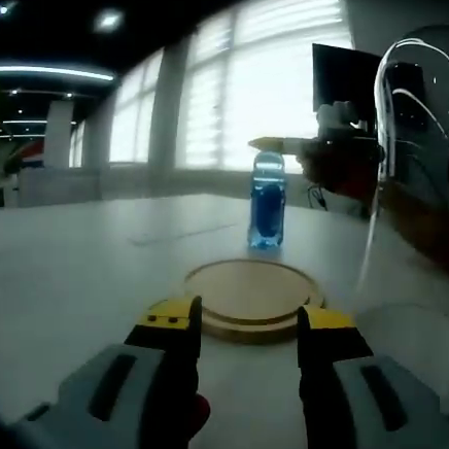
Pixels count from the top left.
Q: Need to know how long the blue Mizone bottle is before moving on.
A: At full length, the blue Mizone bottle measures close to 17.8 cm.
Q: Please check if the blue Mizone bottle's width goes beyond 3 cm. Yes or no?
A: Yes.
